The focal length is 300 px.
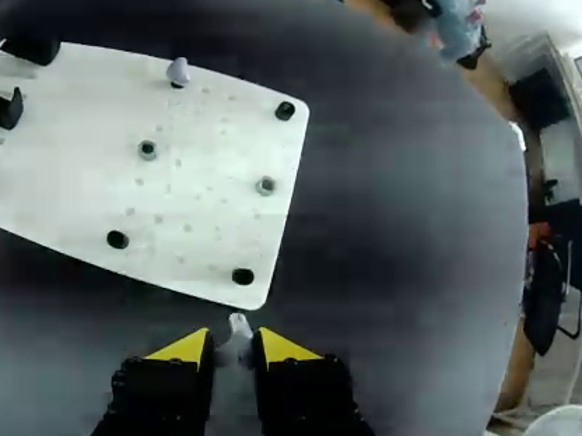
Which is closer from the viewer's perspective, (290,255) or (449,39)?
(290,255)

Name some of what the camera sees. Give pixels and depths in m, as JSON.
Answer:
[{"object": "white board", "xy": [192, 200], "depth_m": 0.180}]

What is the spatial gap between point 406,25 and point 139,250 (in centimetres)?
208.9

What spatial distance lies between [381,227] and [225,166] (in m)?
0.132

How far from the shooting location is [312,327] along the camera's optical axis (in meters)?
0.202

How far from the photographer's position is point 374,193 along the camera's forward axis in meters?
0.238

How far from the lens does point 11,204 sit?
0.437 ft

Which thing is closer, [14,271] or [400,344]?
[14,271]

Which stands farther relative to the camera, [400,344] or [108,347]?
[400,344]

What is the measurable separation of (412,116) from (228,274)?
0.773 ft

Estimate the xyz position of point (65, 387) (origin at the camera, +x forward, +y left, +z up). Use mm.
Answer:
(133, 149, -118)

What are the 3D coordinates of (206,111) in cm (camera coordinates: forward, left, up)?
(19.2, 5.7, 7.6)

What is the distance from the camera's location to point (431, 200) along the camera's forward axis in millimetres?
264

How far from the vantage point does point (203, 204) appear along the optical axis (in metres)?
0.182

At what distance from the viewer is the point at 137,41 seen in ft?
0.622

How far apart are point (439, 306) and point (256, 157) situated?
216mm

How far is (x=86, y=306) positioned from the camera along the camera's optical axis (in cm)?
15.0

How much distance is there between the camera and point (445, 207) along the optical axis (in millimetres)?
271
